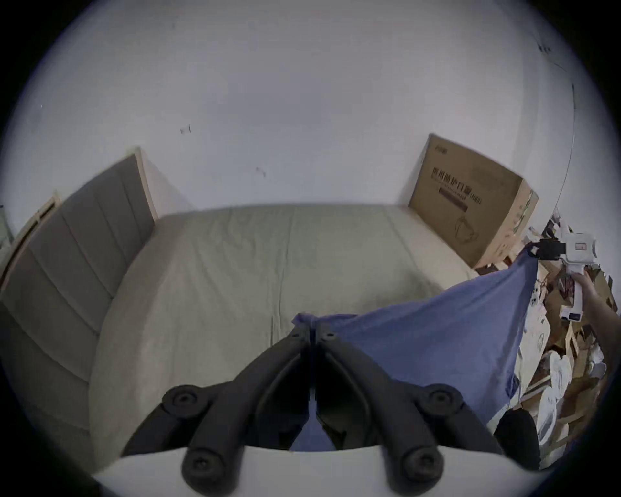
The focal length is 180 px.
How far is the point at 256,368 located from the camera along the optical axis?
0.209 feet

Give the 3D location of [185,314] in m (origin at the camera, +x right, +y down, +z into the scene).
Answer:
(-0.333, 0.174, 0.396)

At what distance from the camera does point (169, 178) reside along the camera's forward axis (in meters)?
0.66

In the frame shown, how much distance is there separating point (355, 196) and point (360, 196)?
1.29 inches

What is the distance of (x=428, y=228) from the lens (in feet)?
2.90

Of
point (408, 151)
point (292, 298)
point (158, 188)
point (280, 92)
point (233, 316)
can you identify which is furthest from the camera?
point (408, 151)

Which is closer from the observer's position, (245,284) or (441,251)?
(245,284)

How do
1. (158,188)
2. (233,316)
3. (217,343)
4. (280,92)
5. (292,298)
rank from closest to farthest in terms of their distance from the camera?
1. (217,343)
2. (233,316)
3. (292,298)
4. (280,92)
5. (158,188)

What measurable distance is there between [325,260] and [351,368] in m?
0.55

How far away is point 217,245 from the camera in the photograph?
61.4 cm

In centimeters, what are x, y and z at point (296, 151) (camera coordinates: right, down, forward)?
(-6.4, -44.5, 75.8)

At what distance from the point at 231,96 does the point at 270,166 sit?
1.214 feet

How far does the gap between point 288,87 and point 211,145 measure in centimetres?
41.1

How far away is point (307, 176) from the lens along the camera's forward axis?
85.0 cm

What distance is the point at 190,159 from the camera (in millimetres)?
645

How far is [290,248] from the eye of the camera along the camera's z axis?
0.64 meters

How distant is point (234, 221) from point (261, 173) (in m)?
0.25

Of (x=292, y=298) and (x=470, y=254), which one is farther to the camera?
(x=470, y=254)

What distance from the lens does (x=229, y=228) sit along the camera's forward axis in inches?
27.52

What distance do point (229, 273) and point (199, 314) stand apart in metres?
0.16

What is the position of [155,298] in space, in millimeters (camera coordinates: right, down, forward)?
(-464, 148, 409)

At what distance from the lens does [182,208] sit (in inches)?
30.71
